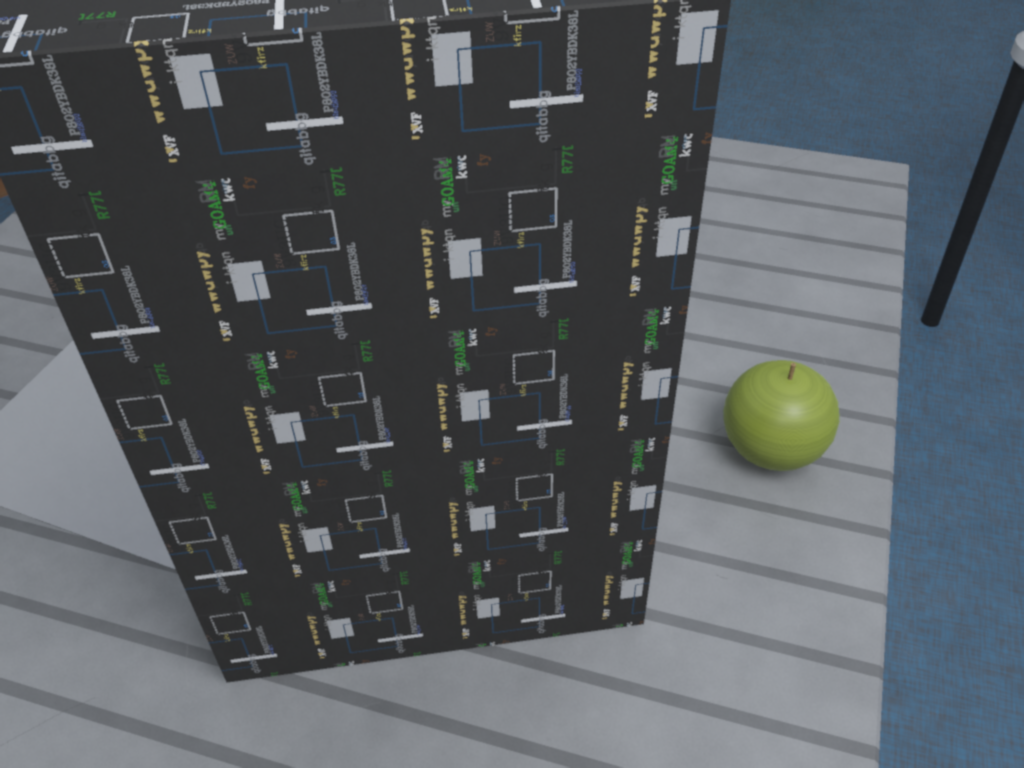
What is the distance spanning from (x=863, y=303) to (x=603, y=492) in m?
0.319

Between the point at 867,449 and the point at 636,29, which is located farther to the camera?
the point at 867,449

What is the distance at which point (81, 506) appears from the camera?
536 mm

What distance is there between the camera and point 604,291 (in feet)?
1.072

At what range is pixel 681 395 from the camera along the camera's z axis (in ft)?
1.926

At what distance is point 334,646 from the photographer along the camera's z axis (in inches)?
17.83

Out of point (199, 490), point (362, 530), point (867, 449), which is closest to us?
point (199, 490)

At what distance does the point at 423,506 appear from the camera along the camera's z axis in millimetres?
392

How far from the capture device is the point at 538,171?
291 millimetres

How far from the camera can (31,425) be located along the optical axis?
1.899ft

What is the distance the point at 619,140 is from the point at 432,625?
0.827 feet

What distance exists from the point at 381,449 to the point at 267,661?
149 millimetres

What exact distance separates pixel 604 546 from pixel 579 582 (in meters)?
0.027

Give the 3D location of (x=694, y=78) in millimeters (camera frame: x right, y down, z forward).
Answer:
(50, -84, 277)

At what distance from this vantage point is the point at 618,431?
0.377 m

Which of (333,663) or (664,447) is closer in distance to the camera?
(664,447)

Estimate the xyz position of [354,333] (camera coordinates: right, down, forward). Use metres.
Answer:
(-0.051, -0.016, 0.324)

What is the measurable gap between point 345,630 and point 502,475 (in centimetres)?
11.8

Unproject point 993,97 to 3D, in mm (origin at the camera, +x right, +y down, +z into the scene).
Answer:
(972, -579, 2028)

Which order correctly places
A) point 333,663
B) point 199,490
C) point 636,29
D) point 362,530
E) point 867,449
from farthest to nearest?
point 867,449
point 333,663
point 362,530
point 199,490
point 636,29

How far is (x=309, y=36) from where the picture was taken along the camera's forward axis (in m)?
0.253

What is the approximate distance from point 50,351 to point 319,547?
31.8 cm
